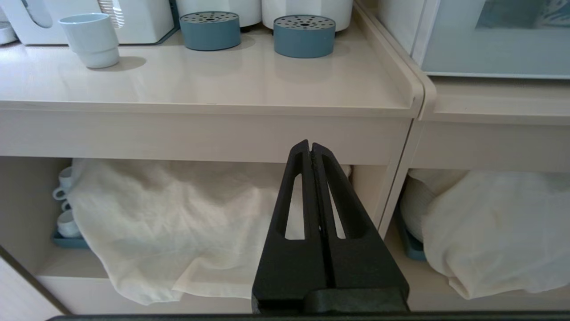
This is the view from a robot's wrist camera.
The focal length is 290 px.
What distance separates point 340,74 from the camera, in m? Its depth is about 0.481 m.
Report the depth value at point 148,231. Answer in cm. Roughly 72.6 cm from the viewpoint.
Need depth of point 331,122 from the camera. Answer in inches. I'd estimate 16.2 in.
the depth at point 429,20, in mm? Maybe 411 mm.
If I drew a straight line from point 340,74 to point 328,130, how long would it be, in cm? They're about 12.1 cm apart.
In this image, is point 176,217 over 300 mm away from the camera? Yes
